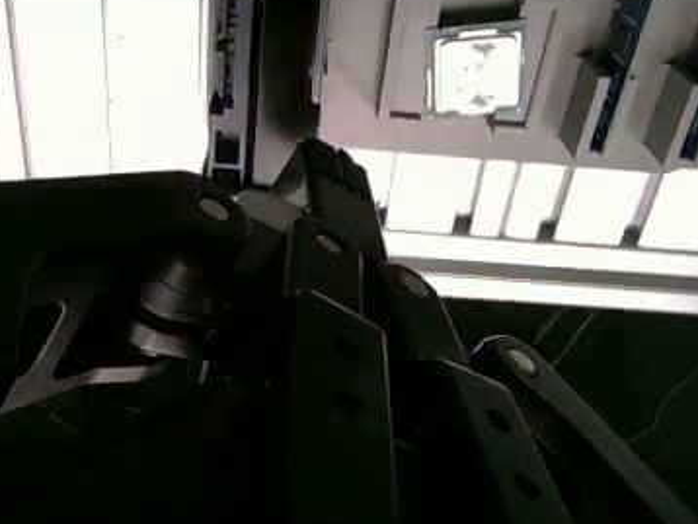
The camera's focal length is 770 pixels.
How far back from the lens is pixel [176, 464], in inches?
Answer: That's 3.0 in.
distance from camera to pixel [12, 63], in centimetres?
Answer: About 31.0 cm.
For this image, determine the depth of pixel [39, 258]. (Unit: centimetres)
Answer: Roughly 8.5 cm.
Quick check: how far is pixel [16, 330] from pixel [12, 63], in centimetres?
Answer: That's roughly 27.6 cm.
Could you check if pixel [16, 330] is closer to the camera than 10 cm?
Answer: Yes
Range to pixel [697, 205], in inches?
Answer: The camera is 14.5 in from pixel [697, 205].
